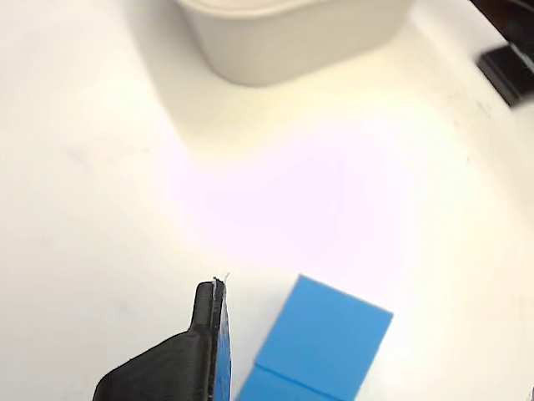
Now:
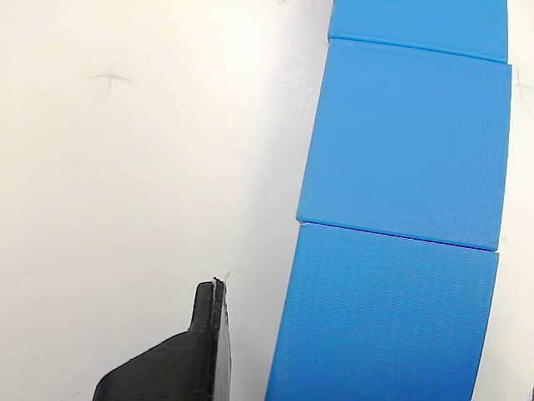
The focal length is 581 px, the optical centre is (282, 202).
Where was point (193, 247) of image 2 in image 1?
out of view
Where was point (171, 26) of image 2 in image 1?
[179, 283]
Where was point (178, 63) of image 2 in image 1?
[176, 313]
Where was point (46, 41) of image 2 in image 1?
[91, 249]
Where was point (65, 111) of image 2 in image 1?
[93, 310]
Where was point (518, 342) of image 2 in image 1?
out of view
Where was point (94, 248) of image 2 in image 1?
out of view
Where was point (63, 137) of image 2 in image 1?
[88, 328]
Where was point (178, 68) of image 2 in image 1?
[176, 317]
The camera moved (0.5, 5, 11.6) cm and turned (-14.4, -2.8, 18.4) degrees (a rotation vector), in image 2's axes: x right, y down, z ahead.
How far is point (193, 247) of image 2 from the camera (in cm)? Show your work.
In image 1: out of view, so can't triangulate
Depth by eye ~ 19.8 cm
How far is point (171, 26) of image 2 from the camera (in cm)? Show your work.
In image 1: (179, 283)
Lens distortion: too large to triangulate
Depth by eye ~ 22.0 cm
